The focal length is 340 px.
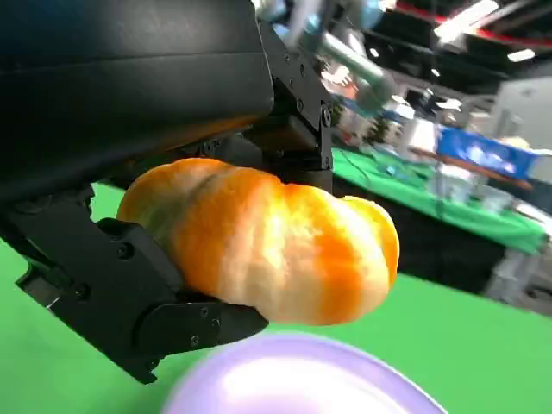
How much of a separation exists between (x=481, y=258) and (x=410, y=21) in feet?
13.536

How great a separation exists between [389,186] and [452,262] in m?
0.252

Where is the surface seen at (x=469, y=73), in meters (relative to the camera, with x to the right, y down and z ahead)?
(2.393, -1.713, 4.261)

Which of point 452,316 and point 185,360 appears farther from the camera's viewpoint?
point 452,316

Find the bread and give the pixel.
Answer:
(268, 246)

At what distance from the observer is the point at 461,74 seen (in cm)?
427.7

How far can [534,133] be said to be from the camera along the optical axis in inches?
47.43

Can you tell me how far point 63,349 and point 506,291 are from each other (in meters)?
0.940

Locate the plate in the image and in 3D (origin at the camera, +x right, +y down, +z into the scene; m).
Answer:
(302, 379), at (0.015, 0.124, 0.242)

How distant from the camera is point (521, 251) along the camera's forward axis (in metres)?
0.802

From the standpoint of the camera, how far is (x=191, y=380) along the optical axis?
0.205 m

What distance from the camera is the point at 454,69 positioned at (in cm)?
427.6

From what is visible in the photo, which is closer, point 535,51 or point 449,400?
point 449,400

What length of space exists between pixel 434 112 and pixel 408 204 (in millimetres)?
4204

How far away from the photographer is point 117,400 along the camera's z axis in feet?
0.652

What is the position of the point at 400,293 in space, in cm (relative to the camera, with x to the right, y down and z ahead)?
(16.1, 11.5, 45.6)

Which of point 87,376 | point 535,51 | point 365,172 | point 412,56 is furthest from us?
point 412,56

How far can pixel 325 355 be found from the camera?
0.834 ft

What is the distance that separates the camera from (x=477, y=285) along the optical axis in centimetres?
84.1
